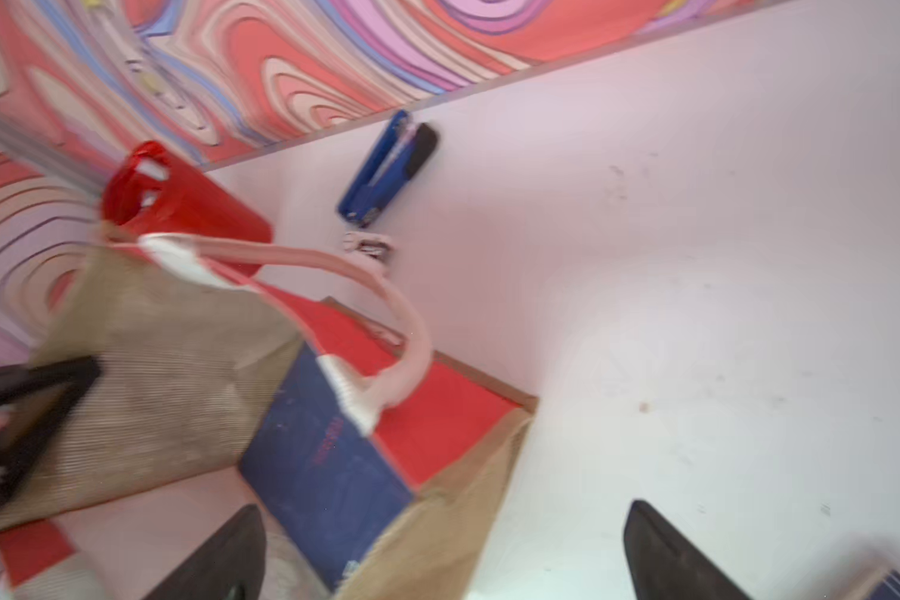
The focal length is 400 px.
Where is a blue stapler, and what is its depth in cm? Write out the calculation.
Pixel: (405, 144)
Endpoints: (356, 225), (419, 123)
Apparent size = √((419 - 356)² + (225 - 123)²) = 120 px
Actual size ≈ 14.8 cm
Depth = focal length · actual size / apparent size = 400 · 14.8 / 120 = 49.3 cm
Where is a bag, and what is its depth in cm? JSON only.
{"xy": [203, 333], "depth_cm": 30.8}
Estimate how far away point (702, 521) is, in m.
0.31
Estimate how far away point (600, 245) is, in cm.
40.6
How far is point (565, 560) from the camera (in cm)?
32.6
